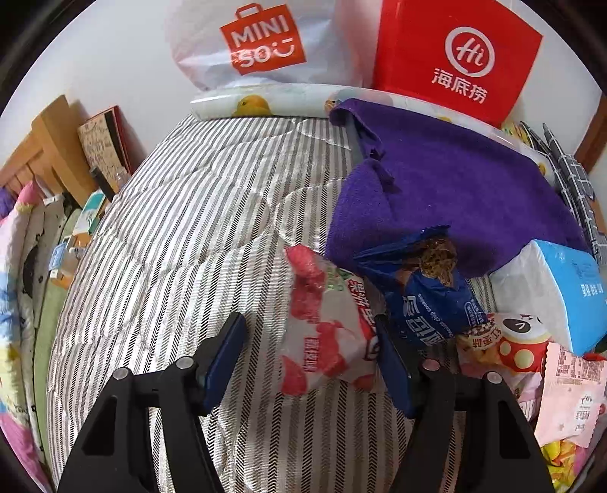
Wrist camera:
1. What's the camera depth reading for the surface at <230, 295>?
13.0 centimeters
2. Depth estimate for the surface at <456, 324>, please.
9.4 centimeters
3. depth of the surface at <436, 192>
18.8 centimeters
4. How far from the camera would you say the surface at <398, 326> is?
11.0 centimeters
5. distance from the surface at <458, 152> to the surface at <120, 248>?
38.5 centimeters
